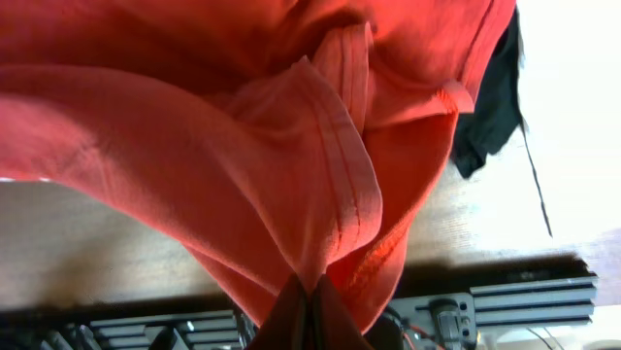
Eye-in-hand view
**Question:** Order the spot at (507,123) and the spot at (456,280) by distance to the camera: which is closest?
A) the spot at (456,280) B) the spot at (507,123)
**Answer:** B

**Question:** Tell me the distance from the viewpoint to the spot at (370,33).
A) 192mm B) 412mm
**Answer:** A

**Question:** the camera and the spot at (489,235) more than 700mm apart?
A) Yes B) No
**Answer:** B

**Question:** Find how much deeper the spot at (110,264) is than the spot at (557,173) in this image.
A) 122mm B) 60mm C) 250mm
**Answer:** A

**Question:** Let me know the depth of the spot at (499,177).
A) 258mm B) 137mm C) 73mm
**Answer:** A

